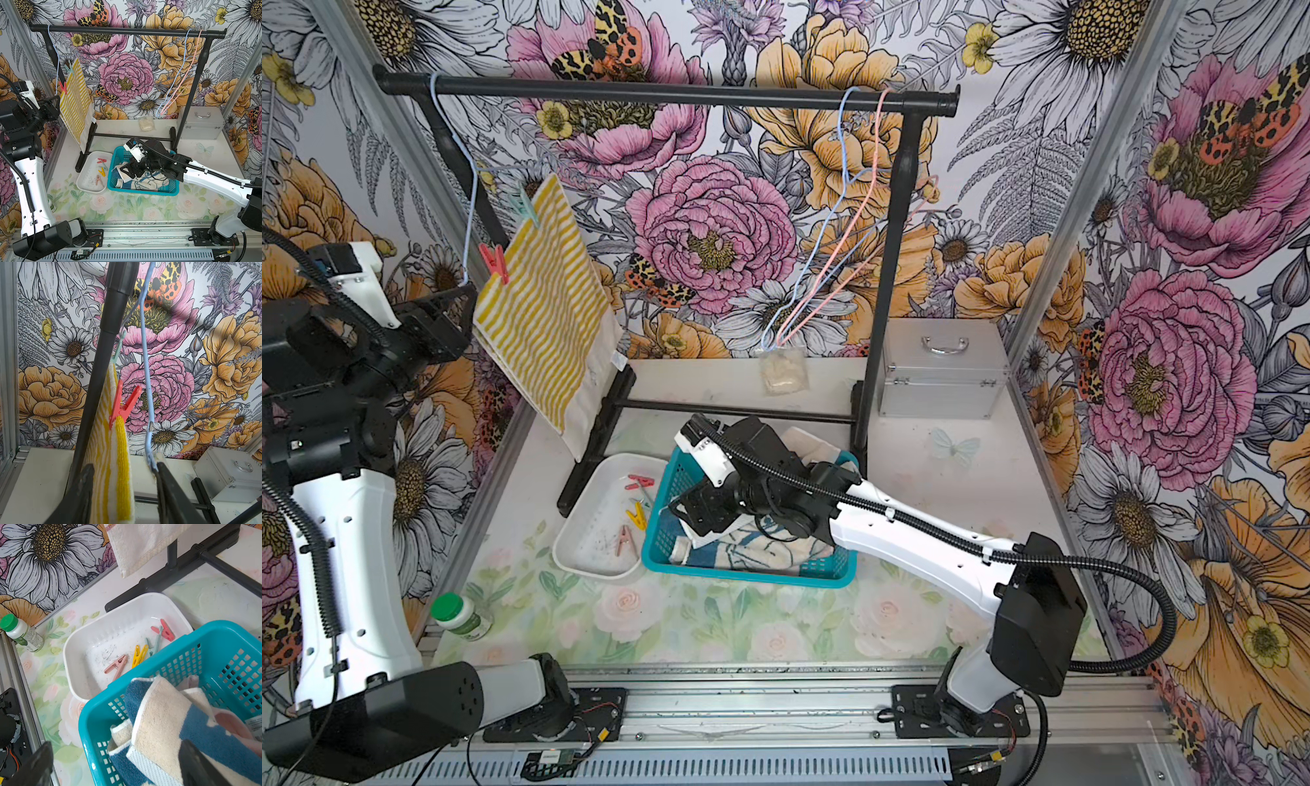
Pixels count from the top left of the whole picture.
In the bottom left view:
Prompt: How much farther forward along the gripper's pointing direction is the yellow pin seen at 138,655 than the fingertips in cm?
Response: 26 centimeters

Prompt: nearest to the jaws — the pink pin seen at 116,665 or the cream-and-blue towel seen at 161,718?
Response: The cream-and-blue towel

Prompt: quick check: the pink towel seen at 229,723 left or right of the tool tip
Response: Right

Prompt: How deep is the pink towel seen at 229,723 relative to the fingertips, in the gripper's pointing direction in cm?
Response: 10 centimeters

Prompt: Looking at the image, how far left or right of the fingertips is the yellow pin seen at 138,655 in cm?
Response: Right by 5 centimeters

